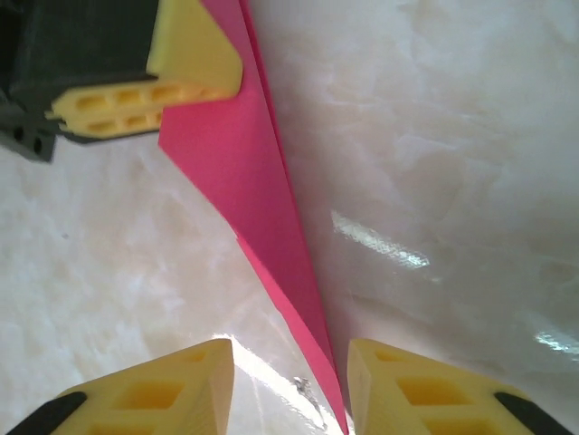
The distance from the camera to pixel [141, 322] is 188 millimetres.
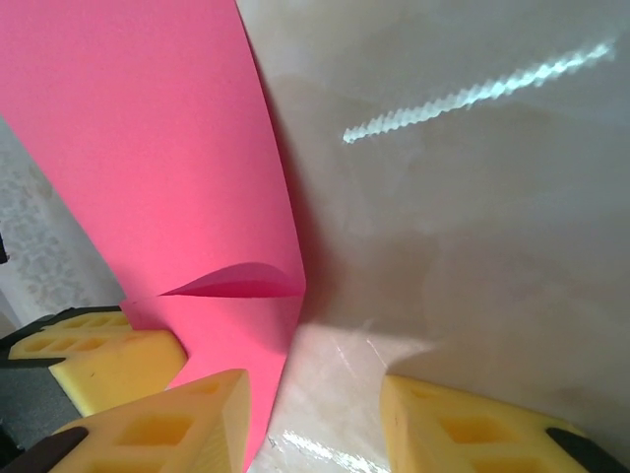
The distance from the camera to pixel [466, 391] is 75 millimetres.
